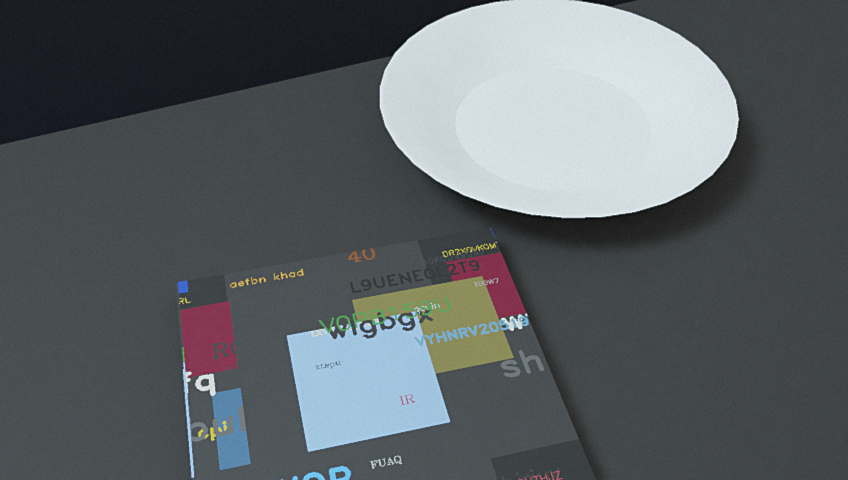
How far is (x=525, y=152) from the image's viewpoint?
463 mm

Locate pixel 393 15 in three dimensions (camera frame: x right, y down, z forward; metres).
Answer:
(-0.023, -0.170, 0.709)

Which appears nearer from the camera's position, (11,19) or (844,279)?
(844,279)

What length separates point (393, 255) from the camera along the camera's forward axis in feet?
1.325

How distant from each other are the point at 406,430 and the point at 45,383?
0.147 m

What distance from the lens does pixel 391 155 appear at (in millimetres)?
467

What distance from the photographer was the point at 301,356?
0.366 m

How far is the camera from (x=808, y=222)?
435 mm

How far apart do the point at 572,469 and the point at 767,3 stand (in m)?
0.359

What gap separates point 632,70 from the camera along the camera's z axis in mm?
502

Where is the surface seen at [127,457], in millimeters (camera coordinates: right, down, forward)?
(-110, 81, 348)

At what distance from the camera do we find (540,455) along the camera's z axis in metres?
0.336

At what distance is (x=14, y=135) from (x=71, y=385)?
13.73 inches

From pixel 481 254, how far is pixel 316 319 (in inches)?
3.04

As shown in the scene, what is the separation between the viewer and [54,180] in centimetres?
45.4

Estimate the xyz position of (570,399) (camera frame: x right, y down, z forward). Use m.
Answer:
(0.057, 0.062, 0.366)

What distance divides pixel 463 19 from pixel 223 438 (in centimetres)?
27.6

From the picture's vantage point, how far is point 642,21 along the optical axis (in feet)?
1.673

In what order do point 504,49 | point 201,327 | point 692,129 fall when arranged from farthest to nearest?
1. point 504,49
2. point 692,129
3. point 201,327

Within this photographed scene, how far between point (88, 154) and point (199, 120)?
5.8cm

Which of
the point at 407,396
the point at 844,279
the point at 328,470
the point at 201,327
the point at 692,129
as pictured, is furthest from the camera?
the point at 692,129

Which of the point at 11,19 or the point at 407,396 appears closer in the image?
the point at 407,396
